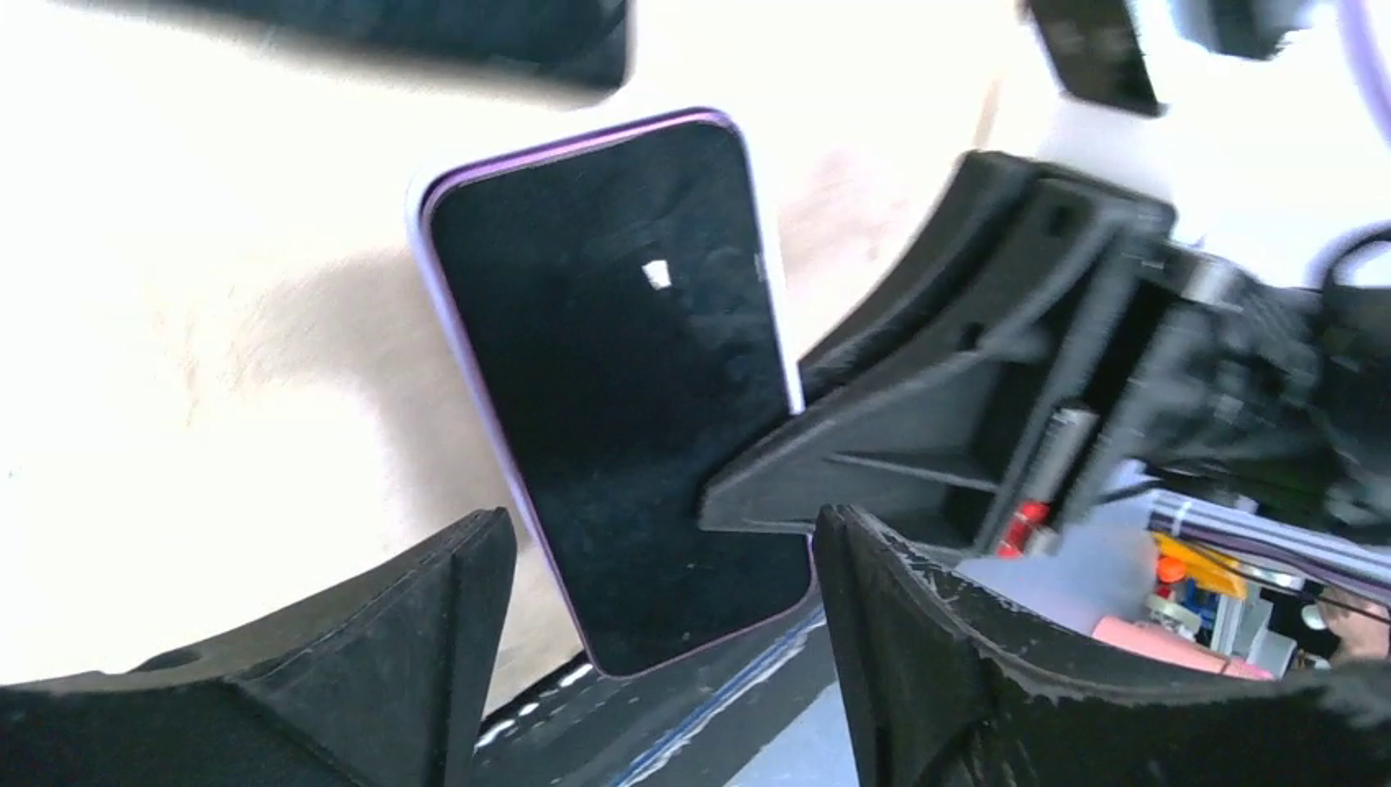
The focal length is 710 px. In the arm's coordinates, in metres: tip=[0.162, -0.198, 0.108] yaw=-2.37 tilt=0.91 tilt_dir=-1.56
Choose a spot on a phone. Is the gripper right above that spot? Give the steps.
Phone: pixel (596, 250)
Where the gripper would land: (587, 481)
Offset right in the picture: about -0.004 m
Offset up in the picture: about 0.055 m
Picture right, in the arm's axes = (cos(yaw), sin(yaw)) = (cos(-2.37), sin(-2.37)) = (-0.717, -0.697)
Picture up, in the arm's axes = (-sin(yaw), cos(yaw)) = (0.697, -0.717)
Move = offset right * picture right + offset up * picture up = -0.004 * (-0.717, -0.697) + 0.055 * (0.697, -0.717) = (0.041, -0.037) m
Goal = tip + move = (0.162, -0.198) + (0.041, -0.037) = (0.203, -0.235) m
Distance to move = sqrt(0.041^2 + (-0.037)^2) = 0.055 m
Lined up (within 0.02 m)? 0.055 >= 0.02, so no
